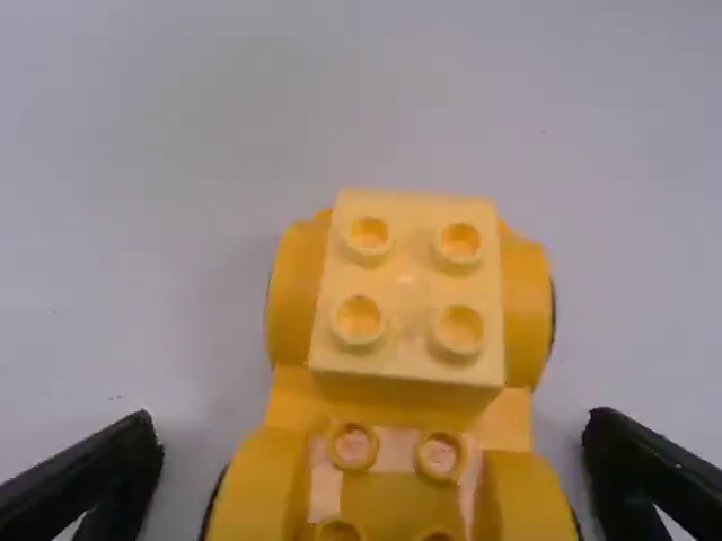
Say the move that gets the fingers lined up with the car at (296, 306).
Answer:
Left by 0.6 in, then up by 1.2 in.
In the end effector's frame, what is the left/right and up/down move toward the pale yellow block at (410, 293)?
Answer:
Right by 0.3 in, then up by 1.4 in.
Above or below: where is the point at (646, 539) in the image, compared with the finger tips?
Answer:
Below.
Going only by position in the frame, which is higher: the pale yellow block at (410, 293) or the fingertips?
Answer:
The pale yellow block at (410, 293).
